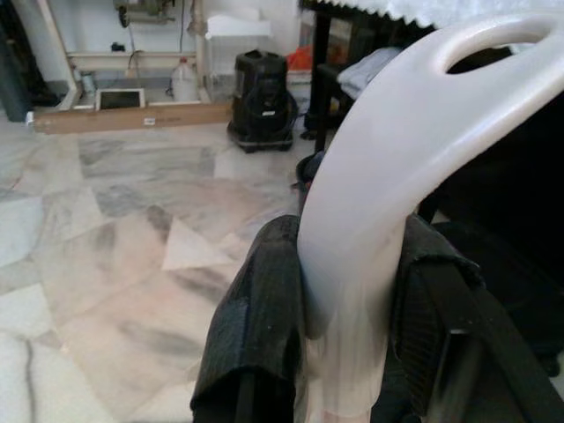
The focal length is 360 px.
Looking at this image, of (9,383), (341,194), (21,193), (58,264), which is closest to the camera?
(341,194)

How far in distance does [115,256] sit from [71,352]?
291mm

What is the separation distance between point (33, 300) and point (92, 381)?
29.3 centimetres

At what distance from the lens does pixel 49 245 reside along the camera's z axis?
1.035 metres

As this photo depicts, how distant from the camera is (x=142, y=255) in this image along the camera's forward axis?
1033 millimetres

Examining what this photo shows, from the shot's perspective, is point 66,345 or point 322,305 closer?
point 322,305

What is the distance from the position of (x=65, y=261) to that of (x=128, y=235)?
180mm

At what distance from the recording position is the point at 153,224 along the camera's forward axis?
114.8 cm

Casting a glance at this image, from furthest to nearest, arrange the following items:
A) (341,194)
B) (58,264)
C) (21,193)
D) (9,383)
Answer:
(21,193) → (58,264) → (9,383) → (341,194)

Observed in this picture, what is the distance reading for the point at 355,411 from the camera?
0.295 ft

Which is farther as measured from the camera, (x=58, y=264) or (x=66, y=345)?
(x=58, y=264)

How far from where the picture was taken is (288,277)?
65 millimetres

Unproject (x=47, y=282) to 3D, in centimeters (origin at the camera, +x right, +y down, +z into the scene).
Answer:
(-63.2, 19.9, 93.0)

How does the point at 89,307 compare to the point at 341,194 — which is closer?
the point at 341,194

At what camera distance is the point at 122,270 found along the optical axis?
97.9 centimetres

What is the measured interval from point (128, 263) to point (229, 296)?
1.048m

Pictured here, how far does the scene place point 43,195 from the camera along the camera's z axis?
122.8cm

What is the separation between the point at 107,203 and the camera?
1.219 metres

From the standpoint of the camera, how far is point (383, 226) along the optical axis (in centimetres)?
6.1

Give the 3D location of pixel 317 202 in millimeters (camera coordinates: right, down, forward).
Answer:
(6, -1, 68)

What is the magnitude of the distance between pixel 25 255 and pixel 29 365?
364mm

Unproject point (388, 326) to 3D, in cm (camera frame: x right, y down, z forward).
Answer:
(2.3, 2.6, 7.8)

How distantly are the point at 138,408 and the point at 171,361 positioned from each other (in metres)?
0.107
